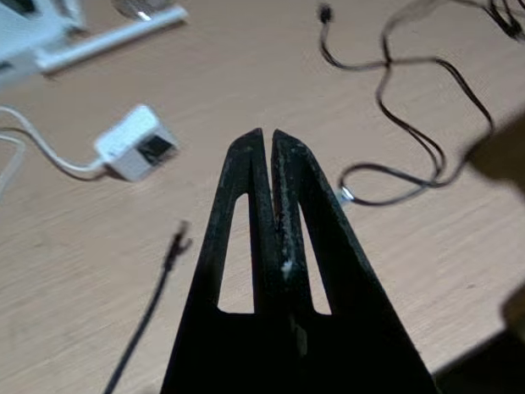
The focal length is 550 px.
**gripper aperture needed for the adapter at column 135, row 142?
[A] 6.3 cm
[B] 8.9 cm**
[A]

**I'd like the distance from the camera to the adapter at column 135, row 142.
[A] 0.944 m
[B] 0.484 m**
[B]

